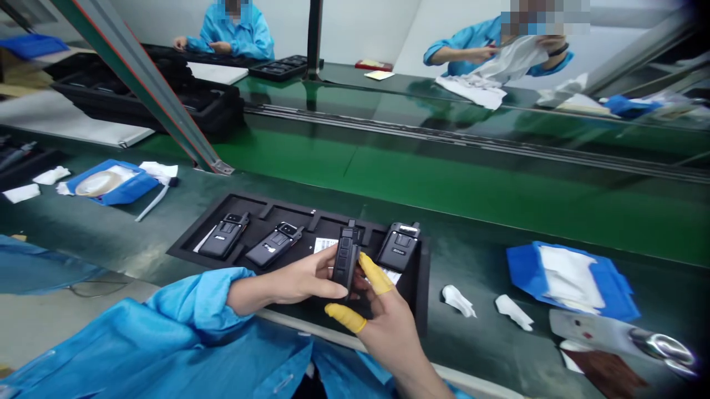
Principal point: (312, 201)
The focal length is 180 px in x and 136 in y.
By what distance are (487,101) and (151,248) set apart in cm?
149.4

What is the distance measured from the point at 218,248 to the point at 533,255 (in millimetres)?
610

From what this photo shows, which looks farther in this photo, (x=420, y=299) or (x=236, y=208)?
(x=236, y=208)

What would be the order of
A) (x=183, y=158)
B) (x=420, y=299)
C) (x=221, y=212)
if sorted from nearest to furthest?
(x=420, y=299)
(x=221, y=212)
(x=183, y=158)

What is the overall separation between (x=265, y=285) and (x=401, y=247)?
0.262 meters

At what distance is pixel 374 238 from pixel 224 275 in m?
0.290

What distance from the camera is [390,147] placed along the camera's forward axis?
1421mm

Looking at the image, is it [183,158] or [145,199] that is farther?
[183,158]

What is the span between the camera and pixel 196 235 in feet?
1.326

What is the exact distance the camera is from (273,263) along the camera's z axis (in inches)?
13.78

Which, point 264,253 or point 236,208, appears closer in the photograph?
point 264,253

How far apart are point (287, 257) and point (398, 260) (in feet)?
0.704

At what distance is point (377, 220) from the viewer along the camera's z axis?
427 millimetres

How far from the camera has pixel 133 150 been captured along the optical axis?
0.576 meters

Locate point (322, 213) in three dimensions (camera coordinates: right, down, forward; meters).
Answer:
(0.024, 0.035, 0.409)

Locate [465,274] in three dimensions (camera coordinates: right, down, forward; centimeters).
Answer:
(31.2, 19.5, 36.2)

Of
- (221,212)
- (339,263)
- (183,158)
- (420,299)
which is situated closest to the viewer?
(339,263)

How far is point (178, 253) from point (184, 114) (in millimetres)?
366

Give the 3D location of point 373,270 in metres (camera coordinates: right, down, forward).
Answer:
(0.077, 0.112, 0.222)

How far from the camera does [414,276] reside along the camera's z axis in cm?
34.1

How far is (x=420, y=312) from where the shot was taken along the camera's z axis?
29.9cm

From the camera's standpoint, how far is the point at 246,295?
224mm

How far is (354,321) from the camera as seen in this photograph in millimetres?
192
